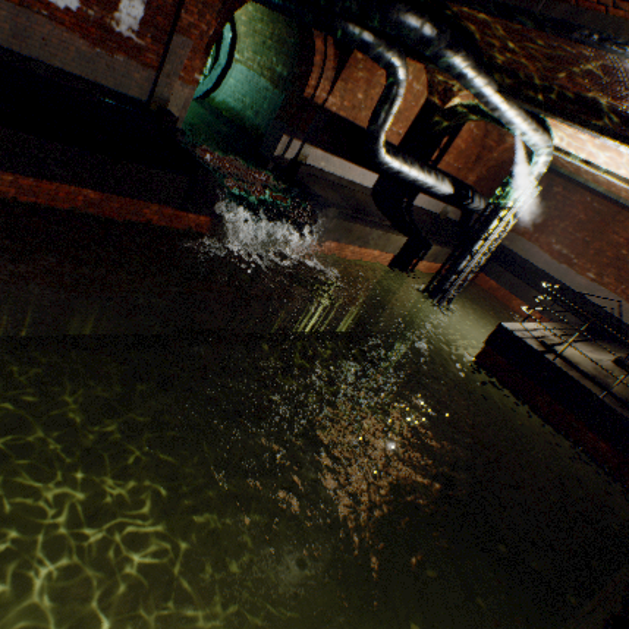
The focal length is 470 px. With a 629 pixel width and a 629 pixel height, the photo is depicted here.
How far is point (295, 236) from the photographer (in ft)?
42.5

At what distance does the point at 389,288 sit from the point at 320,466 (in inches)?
322

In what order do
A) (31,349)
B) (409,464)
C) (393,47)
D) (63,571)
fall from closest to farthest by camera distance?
(63,571) < (31,349) < (393,47) < (409,464)

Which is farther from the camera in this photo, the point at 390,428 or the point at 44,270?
the point at 390,428

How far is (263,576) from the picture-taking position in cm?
912

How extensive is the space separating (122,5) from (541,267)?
21.3 meters

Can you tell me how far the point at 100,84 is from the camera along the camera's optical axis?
9290 mm

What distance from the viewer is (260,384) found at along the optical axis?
45.3 ft

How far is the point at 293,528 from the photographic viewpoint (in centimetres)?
1062

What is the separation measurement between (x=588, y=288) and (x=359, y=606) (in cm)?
1878

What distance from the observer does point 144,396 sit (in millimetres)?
10789

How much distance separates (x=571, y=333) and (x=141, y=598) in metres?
15.5

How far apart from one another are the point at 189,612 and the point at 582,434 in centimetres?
953

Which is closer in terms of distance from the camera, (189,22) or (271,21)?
(189,22)

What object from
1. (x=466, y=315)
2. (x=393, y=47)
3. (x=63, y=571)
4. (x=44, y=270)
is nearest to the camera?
(x=63, y=571)

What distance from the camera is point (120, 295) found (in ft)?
33.7

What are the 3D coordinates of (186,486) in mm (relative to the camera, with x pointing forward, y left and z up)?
(9683, 2734, -3631)

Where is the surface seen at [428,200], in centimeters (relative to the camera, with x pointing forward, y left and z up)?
(2068, -471, 487)

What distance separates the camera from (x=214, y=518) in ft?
31.0

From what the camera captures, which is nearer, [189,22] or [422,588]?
[189,22]

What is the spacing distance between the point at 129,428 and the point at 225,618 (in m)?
4.19

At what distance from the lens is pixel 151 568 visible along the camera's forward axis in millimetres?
8040

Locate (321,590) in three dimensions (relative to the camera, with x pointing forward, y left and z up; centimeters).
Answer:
(954, -10, -554)
